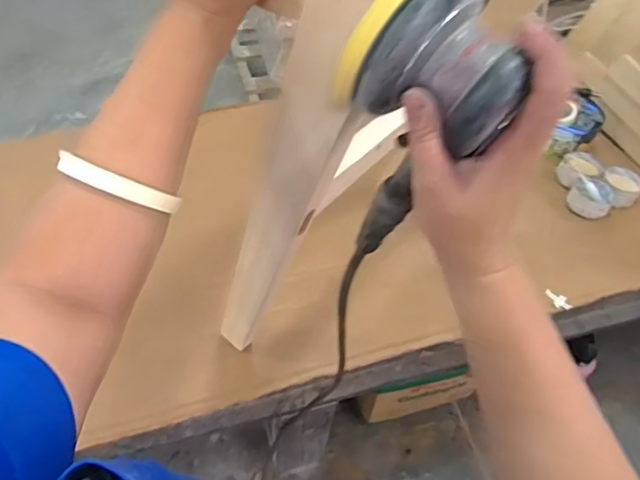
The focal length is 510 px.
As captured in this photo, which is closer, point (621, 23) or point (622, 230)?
point (622, 230)

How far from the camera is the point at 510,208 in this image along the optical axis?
295 millimetres

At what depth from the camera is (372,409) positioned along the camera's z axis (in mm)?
1406

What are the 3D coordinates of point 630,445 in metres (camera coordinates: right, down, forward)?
(0.862, 0.568, 1.508)

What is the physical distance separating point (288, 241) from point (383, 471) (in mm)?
1148

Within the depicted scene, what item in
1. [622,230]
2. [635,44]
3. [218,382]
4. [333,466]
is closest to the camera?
[218,382]

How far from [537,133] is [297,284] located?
2.245 ft

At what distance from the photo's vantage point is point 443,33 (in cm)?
26.1

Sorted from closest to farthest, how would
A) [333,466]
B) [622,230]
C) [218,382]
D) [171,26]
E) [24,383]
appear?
[24,383] → [171,26] → [218,382] → [622,230] → [333,466]

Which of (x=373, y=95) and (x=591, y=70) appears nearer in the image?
(x=373, y=95)

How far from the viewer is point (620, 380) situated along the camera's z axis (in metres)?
1.61

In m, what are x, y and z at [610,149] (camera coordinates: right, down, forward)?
(0.721, -0.228, 1.295)

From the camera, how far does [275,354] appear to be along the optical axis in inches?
35.15

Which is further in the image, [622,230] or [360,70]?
[622,230]

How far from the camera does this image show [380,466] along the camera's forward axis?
146.5 cm

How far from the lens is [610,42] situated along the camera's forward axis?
4.222ft

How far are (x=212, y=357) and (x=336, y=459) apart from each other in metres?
0.78

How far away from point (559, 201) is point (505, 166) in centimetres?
93.3

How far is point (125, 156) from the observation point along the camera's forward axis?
1.072 feet

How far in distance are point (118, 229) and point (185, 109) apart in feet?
0.31

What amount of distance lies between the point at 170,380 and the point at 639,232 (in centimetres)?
96.9

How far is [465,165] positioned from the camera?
0.29 m

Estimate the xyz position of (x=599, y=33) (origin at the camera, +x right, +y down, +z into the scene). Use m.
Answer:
(0.713, -0.531, 1.311)
